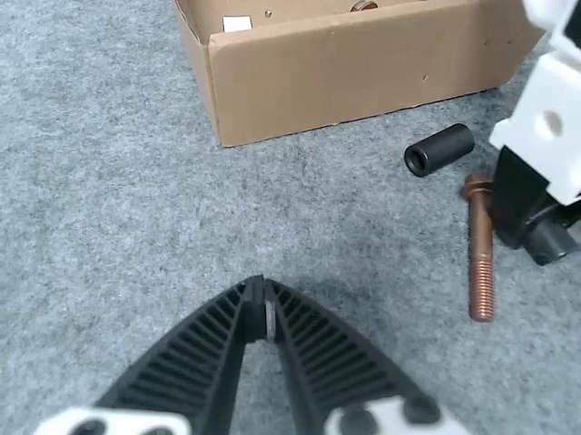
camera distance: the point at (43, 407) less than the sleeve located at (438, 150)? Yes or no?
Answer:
yes
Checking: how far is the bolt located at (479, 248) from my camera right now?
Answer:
7.5 inches
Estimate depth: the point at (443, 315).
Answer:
7.3 inches
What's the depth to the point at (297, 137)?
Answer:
8.9 inches
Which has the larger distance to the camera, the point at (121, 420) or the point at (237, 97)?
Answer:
the point at (237, 97)
